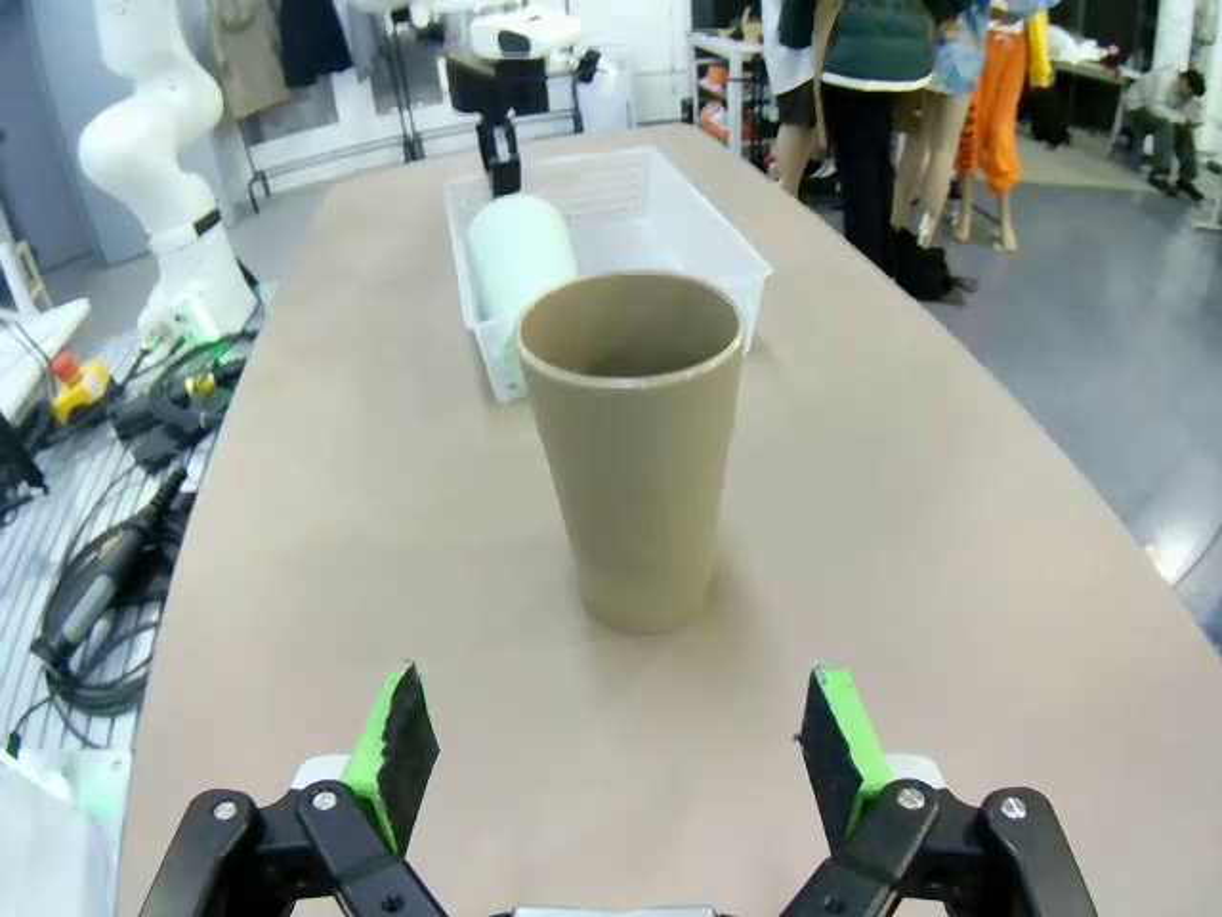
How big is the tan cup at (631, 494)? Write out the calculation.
Real span ≈ 16.8 cm
Opposite edges: (631, 272), (631, 631)
Apparent span = 631 - 272 = 359 px
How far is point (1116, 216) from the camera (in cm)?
287.8
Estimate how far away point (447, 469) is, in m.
0.438
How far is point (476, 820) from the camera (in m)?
0.272
